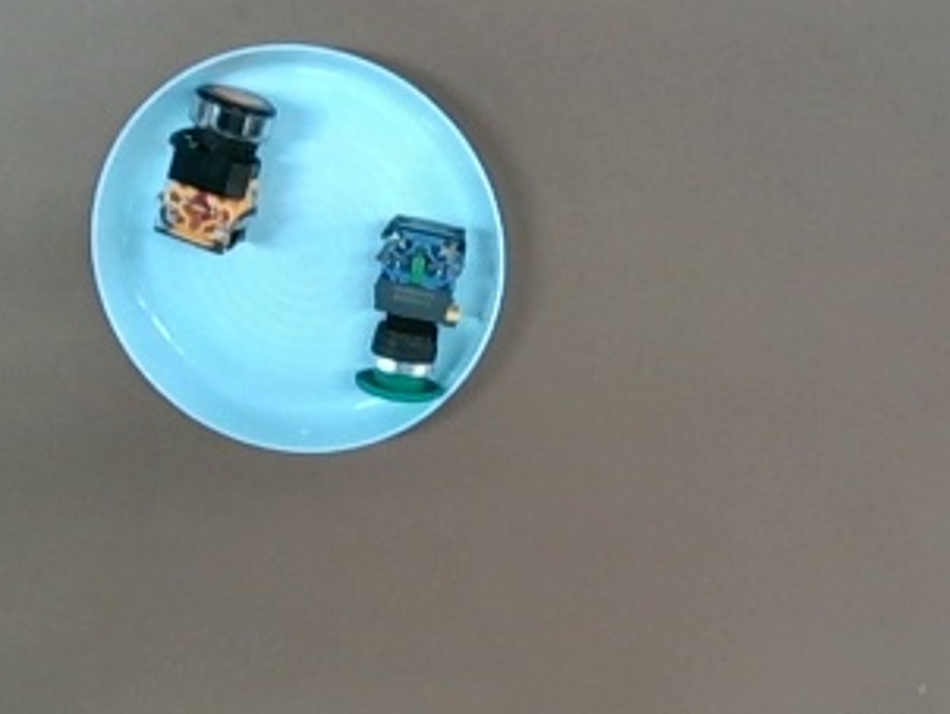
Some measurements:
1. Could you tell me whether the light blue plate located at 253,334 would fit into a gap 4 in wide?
no
